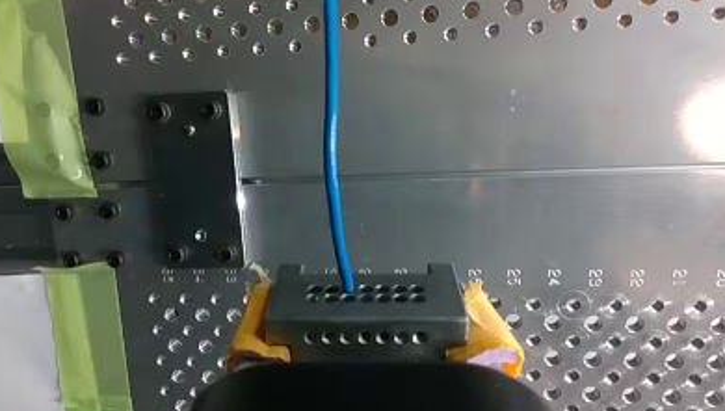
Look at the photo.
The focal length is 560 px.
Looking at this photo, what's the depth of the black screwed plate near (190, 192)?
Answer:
Roughly 12 inches.
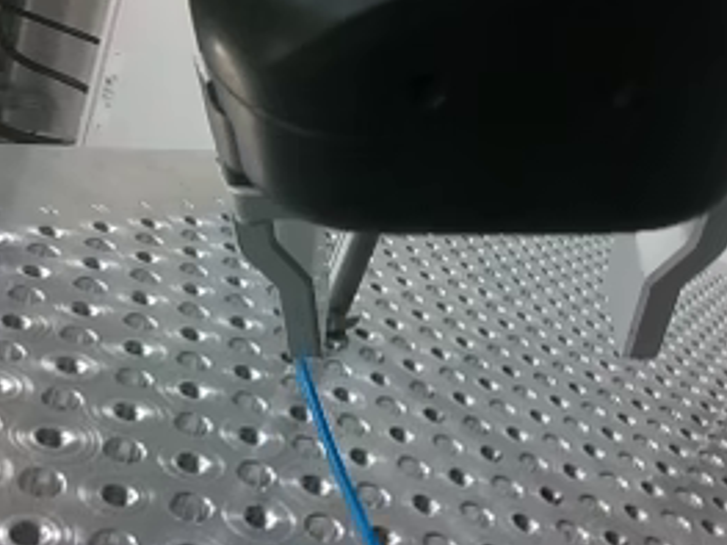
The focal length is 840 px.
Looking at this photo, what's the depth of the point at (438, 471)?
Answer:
Roughly 8 inches.
